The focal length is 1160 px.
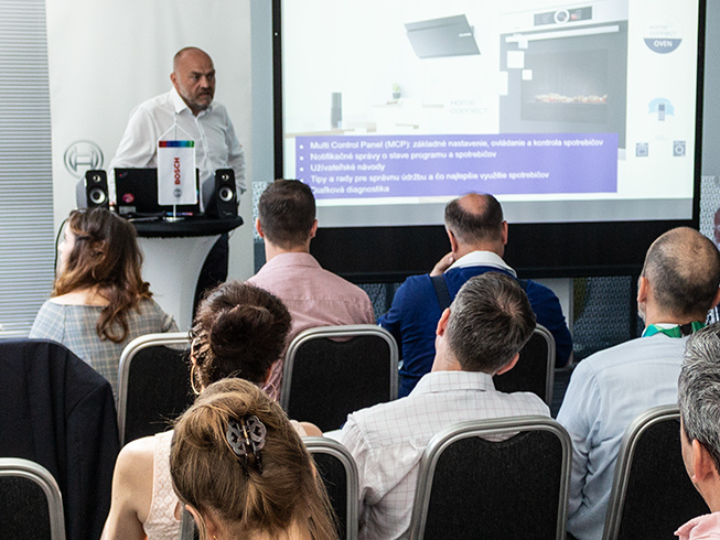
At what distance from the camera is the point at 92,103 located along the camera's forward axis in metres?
7.33

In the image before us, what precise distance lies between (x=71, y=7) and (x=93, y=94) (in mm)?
535

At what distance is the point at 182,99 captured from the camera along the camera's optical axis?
672 centimetres

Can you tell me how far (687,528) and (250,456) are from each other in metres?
0.58

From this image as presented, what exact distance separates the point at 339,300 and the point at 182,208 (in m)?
1.98

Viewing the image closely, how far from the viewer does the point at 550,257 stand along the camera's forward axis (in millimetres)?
7330

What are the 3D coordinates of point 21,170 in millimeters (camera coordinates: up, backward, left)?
(676, -8087, 2275)

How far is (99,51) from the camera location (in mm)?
7291

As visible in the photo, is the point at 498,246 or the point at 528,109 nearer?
the point at 498,246

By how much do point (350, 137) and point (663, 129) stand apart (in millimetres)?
2069

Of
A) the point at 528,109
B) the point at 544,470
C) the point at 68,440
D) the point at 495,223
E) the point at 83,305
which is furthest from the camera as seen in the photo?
the point at 528,109

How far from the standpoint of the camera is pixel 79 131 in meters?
7.34

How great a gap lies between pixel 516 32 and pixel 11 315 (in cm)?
394

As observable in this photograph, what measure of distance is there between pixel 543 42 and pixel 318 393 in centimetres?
444

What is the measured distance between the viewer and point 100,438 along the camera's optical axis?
283 centimetres

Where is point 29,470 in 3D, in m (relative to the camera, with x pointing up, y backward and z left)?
(-0.33, -1.98, 0.54)

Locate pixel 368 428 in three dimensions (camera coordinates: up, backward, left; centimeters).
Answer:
(-33, -241, -2)

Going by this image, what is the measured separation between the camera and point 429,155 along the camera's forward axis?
23.5 ft

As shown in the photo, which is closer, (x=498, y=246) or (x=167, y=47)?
(x=498, y=246)

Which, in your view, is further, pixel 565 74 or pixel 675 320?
pixel 565 74

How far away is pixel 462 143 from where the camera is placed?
284 inches

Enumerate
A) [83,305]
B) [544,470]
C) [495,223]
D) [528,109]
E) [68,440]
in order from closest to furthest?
[544,470] → [68,440] → [83,305] → [495,223] → [528,109]

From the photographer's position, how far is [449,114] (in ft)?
23.5
